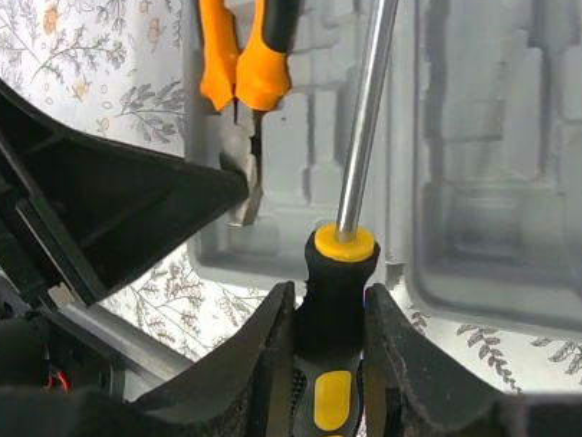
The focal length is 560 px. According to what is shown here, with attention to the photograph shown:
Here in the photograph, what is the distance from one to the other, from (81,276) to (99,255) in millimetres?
15

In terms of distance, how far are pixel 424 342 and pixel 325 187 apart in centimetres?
14.2

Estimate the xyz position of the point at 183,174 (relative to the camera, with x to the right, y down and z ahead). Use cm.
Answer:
(-4.6, -1.9, 24.6)

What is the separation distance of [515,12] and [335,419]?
0.148 metres

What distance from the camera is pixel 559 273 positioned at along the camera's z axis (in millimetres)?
189

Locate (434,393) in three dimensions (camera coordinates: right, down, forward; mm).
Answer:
(21, 25, 79)

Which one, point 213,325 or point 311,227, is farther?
point 213,325

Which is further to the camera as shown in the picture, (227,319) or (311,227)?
(227,319)

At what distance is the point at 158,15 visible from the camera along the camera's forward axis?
0.337 m

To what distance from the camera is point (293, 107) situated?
250 millimetres

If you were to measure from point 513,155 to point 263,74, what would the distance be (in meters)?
0.115

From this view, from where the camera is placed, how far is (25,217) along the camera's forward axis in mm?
210

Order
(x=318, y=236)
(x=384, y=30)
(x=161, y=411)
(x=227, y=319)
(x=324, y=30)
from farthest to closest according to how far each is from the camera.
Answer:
(x=227, y=319) > (x=324, y=30) > (x=318, y=236) > (x=384, y=30) > (x=161, y=411)

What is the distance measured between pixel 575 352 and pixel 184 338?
0.721ft

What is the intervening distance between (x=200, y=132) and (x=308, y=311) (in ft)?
0.575

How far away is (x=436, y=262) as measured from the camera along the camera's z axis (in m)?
0.212

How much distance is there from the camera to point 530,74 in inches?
7.42

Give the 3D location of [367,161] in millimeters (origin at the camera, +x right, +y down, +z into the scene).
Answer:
(17, -12, 124)

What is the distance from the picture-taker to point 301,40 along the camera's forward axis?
0.249m

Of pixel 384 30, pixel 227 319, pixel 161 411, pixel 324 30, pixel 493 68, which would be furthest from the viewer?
pixel 227 319

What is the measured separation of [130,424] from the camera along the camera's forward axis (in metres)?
0.047

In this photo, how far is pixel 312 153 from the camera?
243 millimetres

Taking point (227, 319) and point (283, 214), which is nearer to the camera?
point (283, 214)
